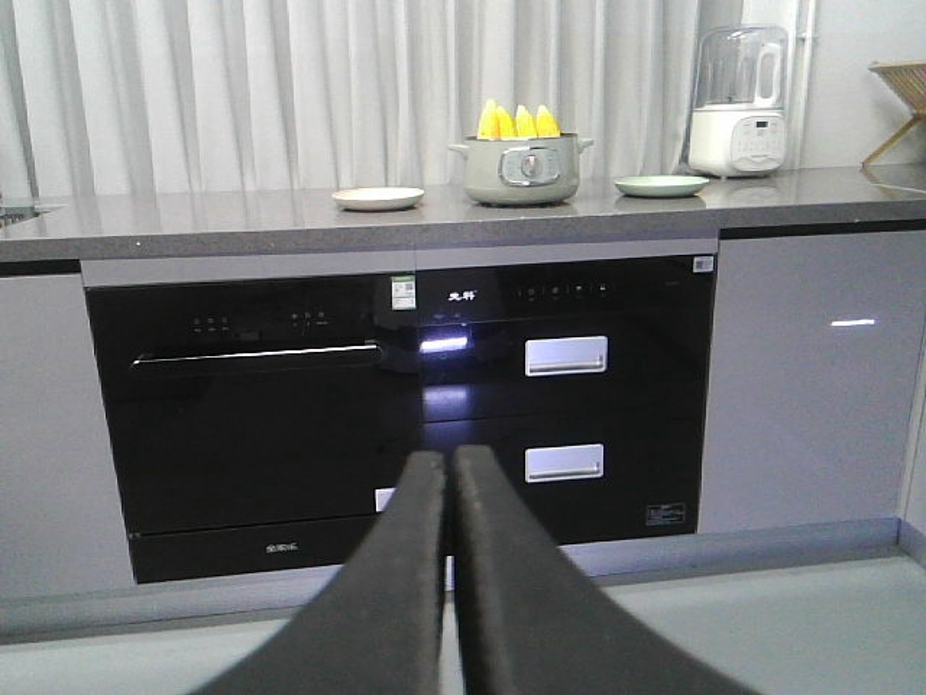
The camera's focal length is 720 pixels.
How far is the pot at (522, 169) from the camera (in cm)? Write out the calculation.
Actual size ≈ 22.8 cm
Opposite edges: (465, 171), (578, 168)
Size in pixels = √((578 − 465)² + (171 − 168)²) = 113 px
Depth = focal length × actual size / size in pixels = 720 × 22.8 / 113 = 145.3 cm
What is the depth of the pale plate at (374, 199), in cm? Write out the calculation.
Actual size ≈ 17.7 cm
Opposite edges: (333, 199), (420, 199)
Size in pixels = 420 − 333 = 87 px
Depth = focal length × actual size / size in pixels = 720 × 17.7 / 87 = 146.5 cm
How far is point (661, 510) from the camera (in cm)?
156.4
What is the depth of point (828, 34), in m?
1.91
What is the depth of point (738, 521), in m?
1.59
